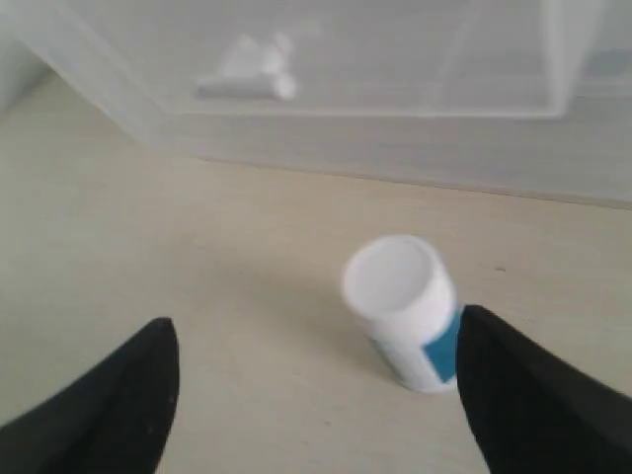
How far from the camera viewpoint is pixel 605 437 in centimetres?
6.9

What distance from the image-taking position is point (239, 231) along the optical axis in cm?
33.1

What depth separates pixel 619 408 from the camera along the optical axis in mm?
75

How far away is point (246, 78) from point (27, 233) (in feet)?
0.902

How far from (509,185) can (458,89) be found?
65mm

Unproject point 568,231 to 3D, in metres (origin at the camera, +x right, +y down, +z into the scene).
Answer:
(0.121, 0.007, 0.234)

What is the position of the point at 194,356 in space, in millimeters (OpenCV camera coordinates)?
(-67, 78, 271)

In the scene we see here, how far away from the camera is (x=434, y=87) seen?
24.5cm

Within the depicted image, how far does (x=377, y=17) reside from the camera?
232 millimetres

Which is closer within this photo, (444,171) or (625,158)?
(625,158)

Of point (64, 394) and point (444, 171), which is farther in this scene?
point (444, 171)

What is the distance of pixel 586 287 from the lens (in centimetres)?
21.3

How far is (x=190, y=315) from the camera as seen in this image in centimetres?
29.5

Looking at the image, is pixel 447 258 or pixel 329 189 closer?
pixel 447 258

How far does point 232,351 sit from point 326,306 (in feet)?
0.185

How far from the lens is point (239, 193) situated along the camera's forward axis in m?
0.361

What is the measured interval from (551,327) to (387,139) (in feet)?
0.459

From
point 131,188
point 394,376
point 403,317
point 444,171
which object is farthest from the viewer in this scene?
point 131,188

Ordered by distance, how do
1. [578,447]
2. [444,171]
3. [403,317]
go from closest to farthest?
1. [578,447]
2. [403,317]
3. [444,171]

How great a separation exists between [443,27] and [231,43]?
0.135 metres

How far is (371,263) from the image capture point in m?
0.180

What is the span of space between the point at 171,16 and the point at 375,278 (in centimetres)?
22.4

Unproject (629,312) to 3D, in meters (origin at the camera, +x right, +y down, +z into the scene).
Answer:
(0.128, 0.039, 0.199)
